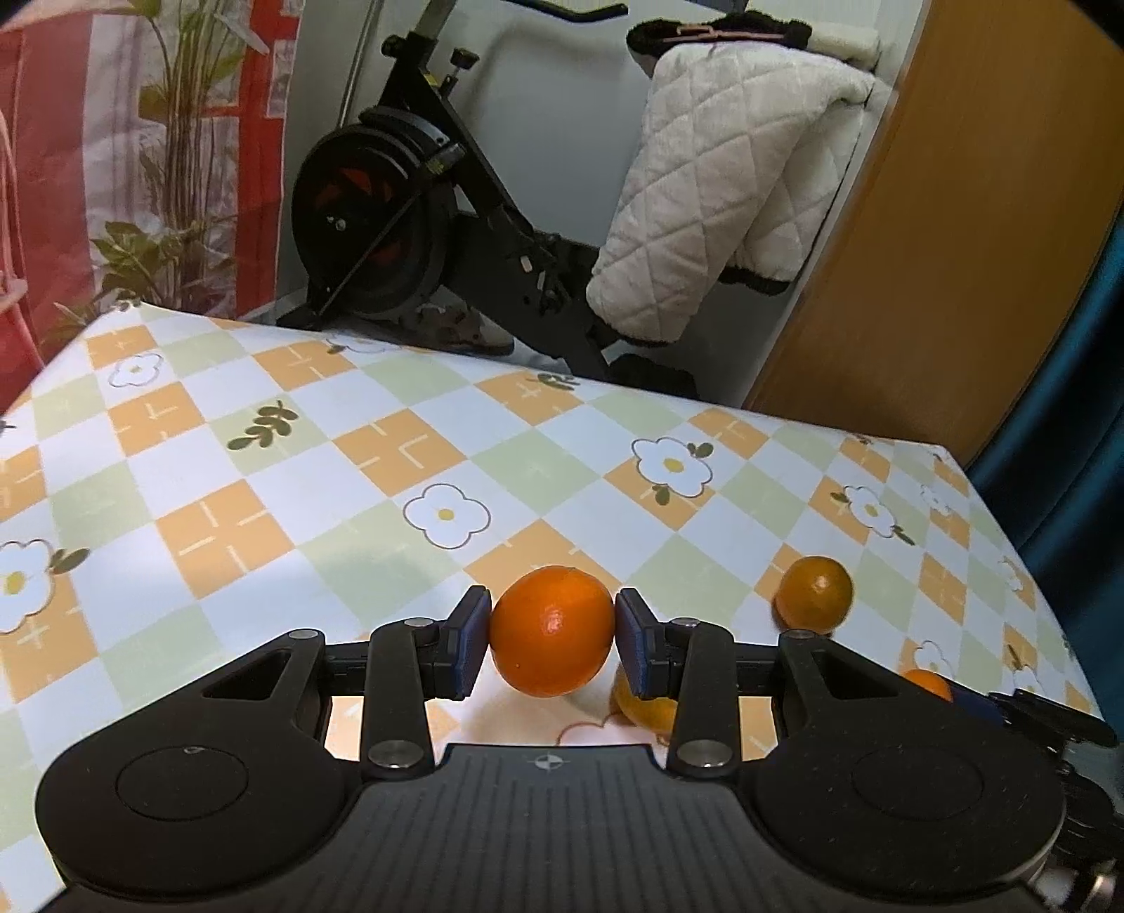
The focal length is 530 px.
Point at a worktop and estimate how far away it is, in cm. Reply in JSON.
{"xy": [282, 492], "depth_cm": 24.3}
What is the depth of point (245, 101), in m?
0.569
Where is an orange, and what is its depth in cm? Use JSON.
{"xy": [552, 631], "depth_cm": 13.4}
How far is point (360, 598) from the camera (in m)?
0.216
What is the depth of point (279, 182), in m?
0.741
